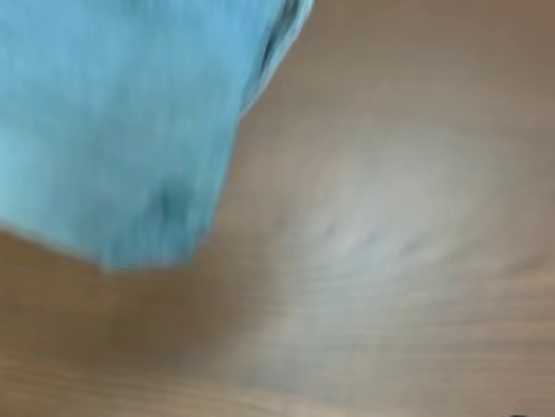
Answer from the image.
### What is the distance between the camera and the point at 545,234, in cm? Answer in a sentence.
The point at 545,234 appears at a camera distance of 35.9 cm.

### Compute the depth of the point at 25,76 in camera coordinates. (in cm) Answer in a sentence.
The depth of the point at 25,76 is 29.1 cm.

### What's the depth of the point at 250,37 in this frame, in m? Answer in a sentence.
Seen from the camera, the point at 250,37 lies at a depth of 0.303 m.

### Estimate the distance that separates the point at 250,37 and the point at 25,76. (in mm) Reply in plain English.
Straight-line distance, the point at 250,37 to the point at 25,76: 126 mm.

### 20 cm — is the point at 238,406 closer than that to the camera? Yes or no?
No

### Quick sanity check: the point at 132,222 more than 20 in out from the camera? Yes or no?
No

